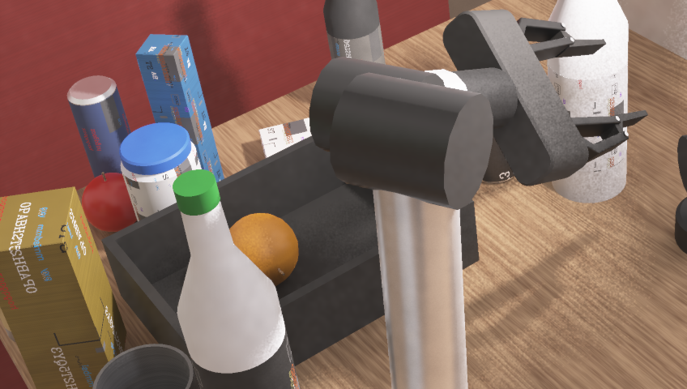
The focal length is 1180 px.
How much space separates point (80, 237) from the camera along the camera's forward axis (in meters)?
1.032

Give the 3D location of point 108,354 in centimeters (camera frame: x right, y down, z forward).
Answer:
(-21.2, 14.4, 106.8)

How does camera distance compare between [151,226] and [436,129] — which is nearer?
[436,129]

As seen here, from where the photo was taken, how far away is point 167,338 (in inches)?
42.56

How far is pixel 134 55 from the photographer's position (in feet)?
5.176

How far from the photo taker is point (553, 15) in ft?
3.634

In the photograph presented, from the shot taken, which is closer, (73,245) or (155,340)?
(73,245)

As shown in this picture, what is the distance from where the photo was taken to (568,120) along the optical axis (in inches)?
36.46

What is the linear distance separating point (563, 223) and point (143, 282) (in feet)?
1.372

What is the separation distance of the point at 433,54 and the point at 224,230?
0.684 meters

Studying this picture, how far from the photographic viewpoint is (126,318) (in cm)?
116.5

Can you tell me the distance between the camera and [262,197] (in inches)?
48.08

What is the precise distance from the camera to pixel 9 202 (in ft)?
3.382

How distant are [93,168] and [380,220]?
2.163 feet

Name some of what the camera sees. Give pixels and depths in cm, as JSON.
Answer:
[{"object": "can", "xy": [100, 121], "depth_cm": 125.1}, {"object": "box", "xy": [178, 93], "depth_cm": 119.7}]

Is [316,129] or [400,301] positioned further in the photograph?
[316,129]

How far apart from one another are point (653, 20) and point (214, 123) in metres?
0.638

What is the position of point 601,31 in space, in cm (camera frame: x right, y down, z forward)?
(23.6, -14.9, 108.4)
